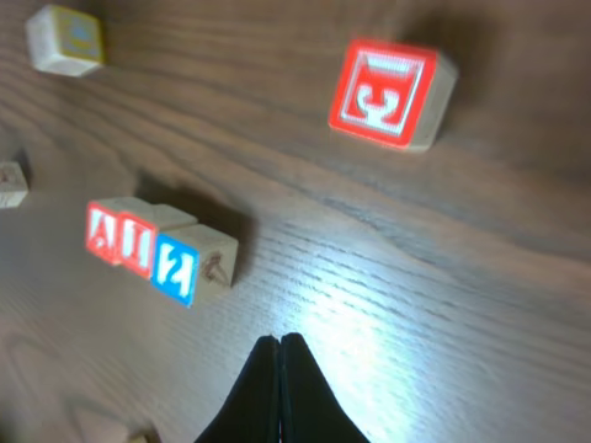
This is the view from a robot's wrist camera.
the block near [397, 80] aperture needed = 3.7 centimeters
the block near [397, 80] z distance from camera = 12.4 centimeters
